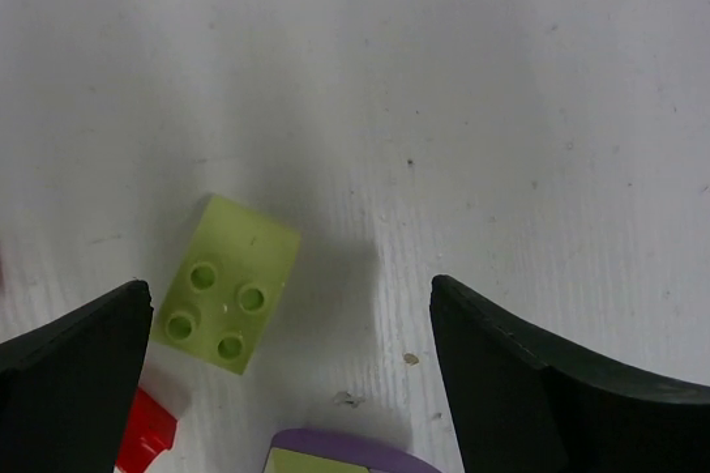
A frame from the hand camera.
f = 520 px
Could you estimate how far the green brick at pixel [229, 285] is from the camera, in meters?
0.156 meters.
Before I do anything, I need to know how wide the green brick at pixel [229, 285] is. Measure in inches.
1.2 inches.
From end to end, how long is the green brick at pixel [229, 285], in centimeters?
4.9 centimeters.
